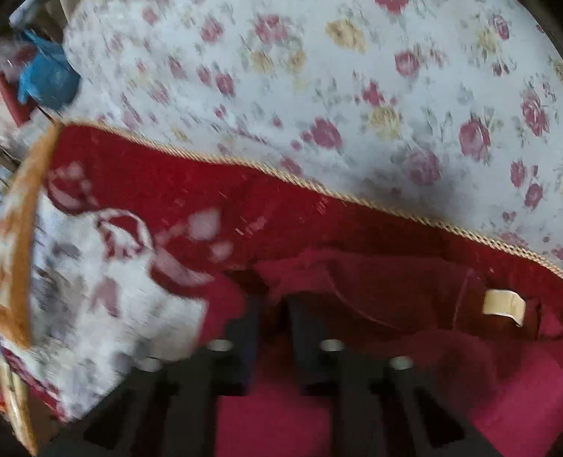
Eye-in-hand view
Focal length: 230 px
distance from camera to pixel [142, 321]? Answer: about 6.0 inches
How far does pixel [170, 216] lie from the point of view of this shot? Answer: about 8.5 inches
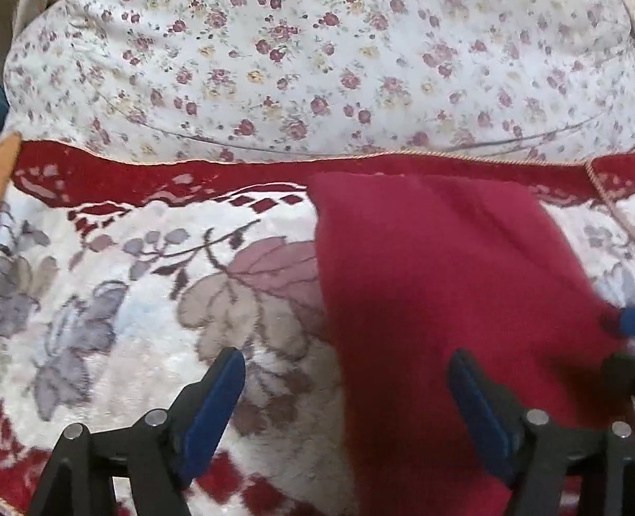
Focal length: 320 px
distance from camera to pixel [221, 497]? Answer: about 5.8 inches
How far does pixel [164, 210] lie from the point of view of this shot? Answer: about 13.5 inches
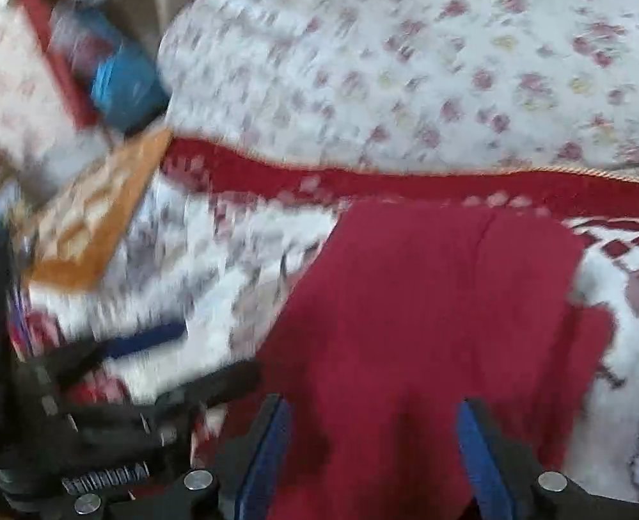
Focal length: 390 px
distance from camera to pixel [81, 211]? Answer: about 24.2 inches
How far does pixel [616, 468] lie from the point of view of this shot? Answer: about 5.6 inches
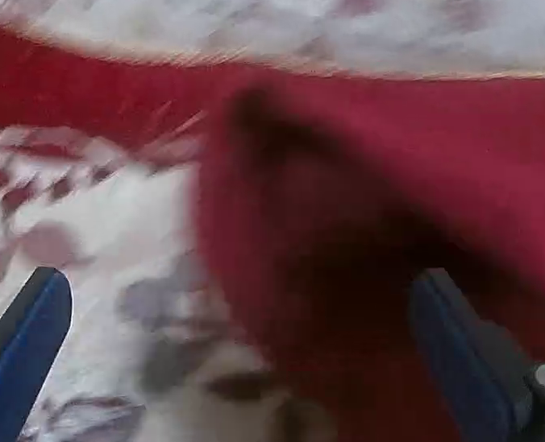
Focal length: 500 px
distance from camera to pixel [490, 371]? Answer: about 3.2 inches
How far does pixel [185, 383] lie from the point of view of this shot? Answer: about 7.4 inches
